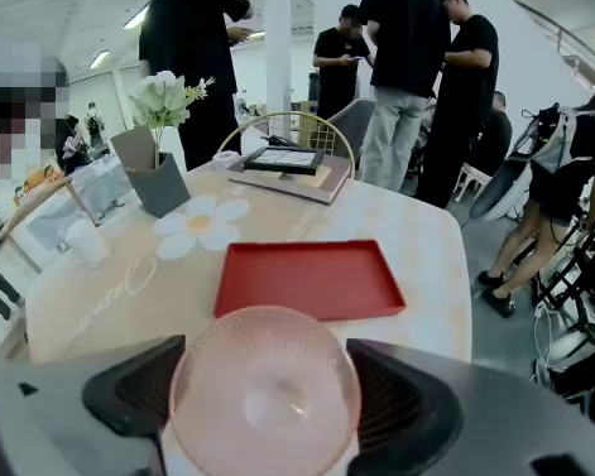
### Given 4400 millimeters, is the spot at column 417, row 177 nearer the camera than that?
Yes

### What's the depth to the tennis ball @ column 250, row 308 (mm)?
Not in the image

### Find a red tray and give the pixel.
column 307, row 278

